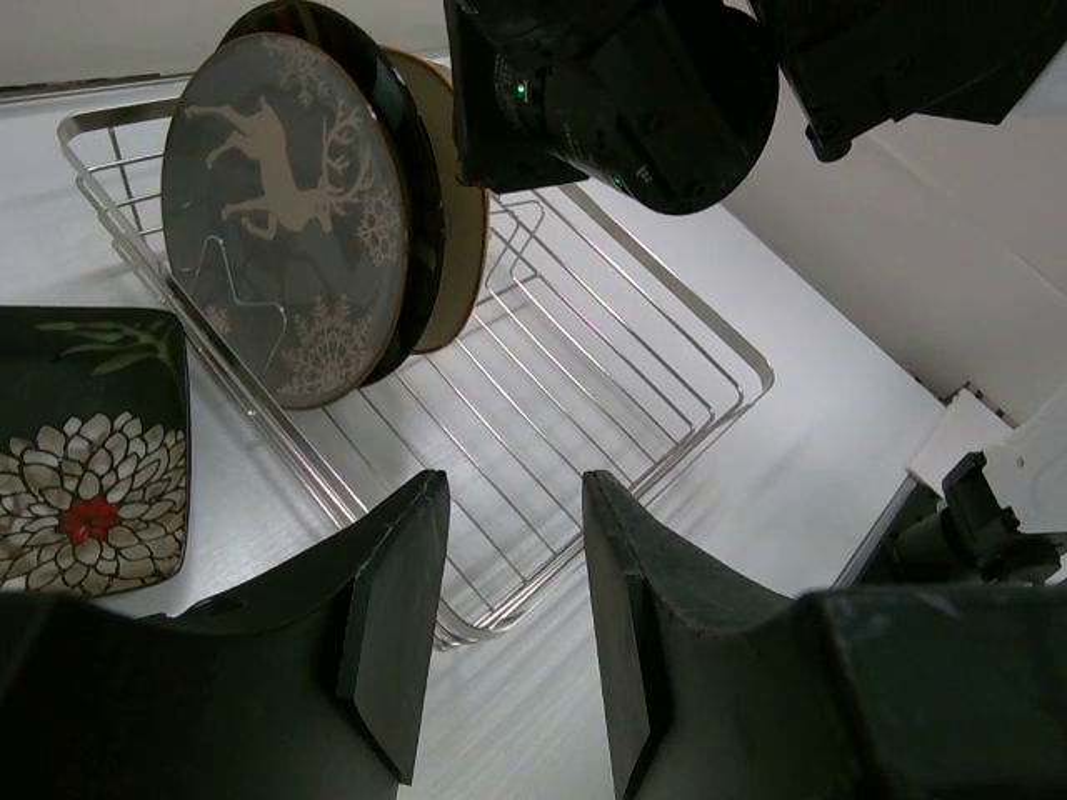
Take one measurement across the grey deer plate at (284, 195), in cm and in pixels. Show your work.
True span ~ 20.8 cm
Edges: (260, 34), (310, 406)
Apparent span = sqrt((310 - 260)**2 + (406 - 34)**2) = 375 px
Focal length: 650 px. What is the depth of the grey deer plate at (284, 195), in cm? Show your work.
Distance from the camera = focal length * true span / apparent span = 650 * 20.8 / 375 = 36.1 cm
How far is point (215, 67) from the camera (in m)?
0.375
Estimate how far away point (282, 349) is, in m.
0.402
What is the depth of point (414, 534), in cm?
11.0
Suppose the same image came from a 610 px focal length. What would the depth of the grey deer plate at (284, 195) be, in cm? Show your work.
Distance from the camera = focal length * true span / apparent span = 610 * 20.8 / 375 = 33.8 cm
